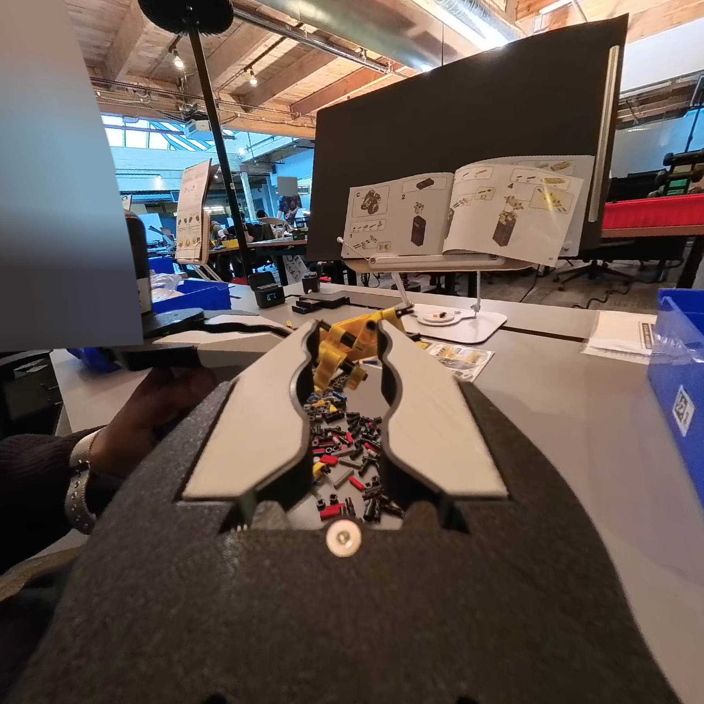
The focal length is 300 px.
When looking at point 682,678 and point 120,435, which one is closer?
point 682,678

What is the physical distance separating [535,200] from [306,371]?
434mm

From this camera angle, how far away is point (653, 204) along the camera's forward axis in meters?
1.209

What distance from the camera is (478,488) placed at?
0.064 meters

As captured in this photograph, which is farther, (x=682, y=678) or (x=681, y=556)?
(x=681, y=556)

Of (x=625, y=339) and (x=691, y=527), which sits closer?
(x=691, y=527)

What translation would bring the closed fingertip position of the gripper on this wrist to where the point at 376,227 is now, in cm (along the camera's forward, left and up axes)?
(36.1, -4.2, 20.1)

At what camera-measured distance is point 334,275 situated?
3133mm

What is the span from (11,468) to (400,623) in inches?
13.38

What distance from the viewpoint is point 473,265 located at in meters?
0.447

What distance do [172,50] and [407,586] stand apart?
6.607 metres

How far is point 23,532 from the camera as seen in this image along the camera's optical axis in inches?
9.23

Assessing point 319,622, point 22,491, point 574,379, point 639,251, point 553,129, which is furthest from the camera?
point 639,251

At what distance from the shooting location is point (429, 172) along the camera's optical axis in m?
0.467

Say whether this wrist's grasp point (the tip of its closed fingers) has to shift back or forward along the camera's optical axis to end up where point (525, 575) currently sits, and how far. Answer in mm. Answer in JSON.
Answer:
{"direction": "back", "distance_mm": 103}

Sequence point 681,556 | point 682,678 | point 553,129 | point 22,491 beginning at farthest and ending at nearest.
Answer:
point 553,129 > point 22,491 > point 681,556 > point 682,678

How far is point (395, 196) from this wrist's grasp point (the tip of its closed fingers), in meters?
0.427

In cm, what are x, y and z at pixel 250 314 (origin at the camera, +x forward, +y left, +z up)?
(23.9, 8.2, 3.0)

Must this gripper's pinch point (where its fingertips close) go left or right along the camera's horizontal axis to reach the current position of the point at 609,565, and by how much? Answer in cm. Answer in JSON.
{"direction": "right", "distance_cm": 4.6}

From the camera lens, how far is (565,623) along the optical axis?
0.140 feet

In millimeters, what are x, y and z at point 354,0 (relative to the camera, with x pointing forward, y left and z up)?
(2790, -26, 3316)

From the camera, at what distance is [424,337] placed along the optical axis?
539 millimetres

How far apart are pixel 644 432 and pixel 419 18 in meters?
4.919

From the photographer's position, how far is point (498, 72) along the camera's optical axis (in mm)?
417

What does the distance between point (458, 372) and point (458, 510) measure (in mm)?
373

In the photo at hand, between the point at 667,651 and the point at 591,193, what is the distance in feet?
1.499

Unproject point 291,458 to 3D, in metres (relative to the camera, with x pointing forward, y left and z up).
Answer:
(0.070, 0.014, -0.025)
